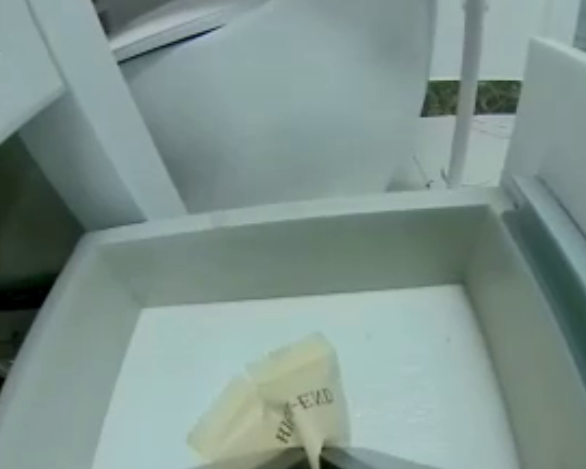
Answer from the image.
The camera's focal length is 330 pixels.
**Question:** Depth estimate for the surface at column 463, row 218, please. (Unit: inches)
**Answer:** 6.3

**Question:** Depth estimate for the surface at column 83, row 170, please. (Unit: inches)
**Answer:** 6.6

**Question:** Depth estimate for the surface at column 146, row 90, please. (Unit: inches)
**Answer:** 16.8

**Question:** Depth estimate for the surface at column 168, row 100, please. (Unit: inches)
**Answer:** 17.2

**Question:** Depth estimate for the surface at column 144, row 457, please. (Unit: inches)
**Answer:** 5.2

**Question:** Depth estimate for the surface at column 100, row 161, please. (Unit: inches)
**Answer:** 6.5

